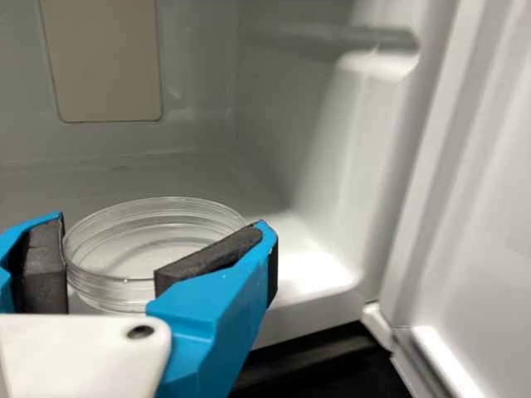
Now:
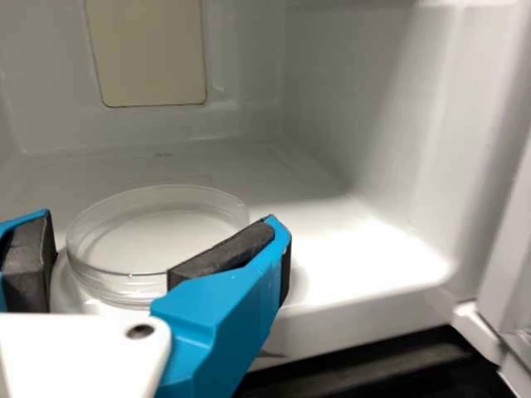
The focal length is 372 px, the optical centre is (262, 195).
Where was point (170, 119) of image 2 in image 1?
[127, 134]
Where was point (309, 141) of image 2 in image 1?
[256, 159]
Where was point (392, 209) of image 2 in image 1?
[320, 225]
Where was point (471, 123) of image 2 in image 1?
[371, 166]
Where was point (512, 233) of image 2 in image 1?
[398, 250]
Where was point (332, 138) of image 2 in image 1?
[275, 159]
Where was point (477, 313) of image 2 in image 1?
[379, 311]
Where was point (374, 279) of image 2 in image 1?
[300, 285]
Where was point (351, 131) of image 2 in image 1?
[289, 156]
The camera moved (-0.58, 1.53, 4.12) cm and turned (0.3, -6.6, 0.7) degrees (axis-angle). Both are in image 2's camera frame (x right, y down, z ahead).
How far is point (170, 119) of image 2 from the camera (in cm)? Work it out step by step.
Match in image 1: (127, 134)
Lens distortion: small
Without the rotation = (127, 134) rotated by (-0.3, 6.6, -0.7) degrees = (173, 139)
Shift in y = 139 - 119 = 20 px
Pixels from centre = 139 - 195 = -56 px
Depth = (focal length * move down - pixels from centre * move ahead) / shift = (372 * 1.53 - (-56) * 4.12) / 20 = (569.16 - (-230.72)) / 20 = 799.88 / 20 = 40.0 cm
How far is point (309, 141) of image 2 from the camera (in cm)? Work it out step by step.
Match in image 1: (256, 159)
Lens distortion: small
Without the rotation = (256, 159) rotated by (-0.3, 6.6, -0.7) degrees = (299, 161)
Shift in y = 161 - 141 = 20 px
Pixels from centre = 161 - 195 = -34 px
Depth = (focal length * move down - pixels from centre * move ahead) / shift = (372 * 1.53 - (-34) * 4.12) / 20 = (569.16 - (-140.08)) / 20 = 709.24 / 20 = 35.5 cm
